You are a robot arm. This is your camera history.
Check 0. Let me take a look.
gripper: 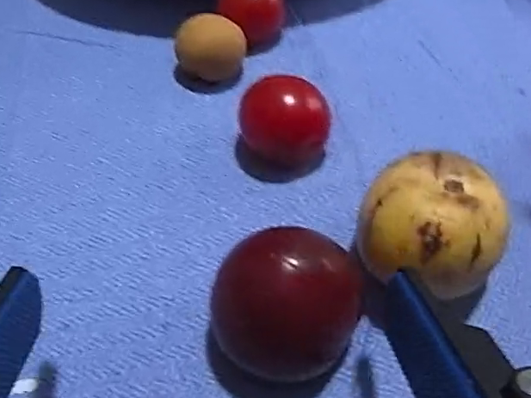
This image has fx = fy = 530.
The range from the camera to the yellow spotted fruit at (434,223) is 12.2 cm.
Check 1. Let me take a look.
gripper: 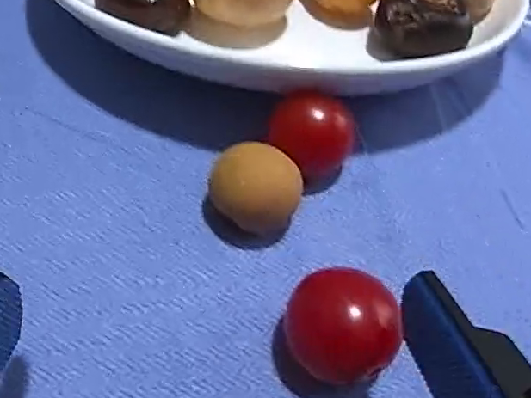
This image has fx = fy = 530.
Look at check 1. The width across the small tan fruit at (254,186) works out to 2.9 cm.
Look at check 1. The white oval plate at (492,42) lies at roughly 18.4 cm from the camera.
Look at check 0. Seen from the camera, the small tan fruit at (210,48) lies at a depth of 21.2 cm.
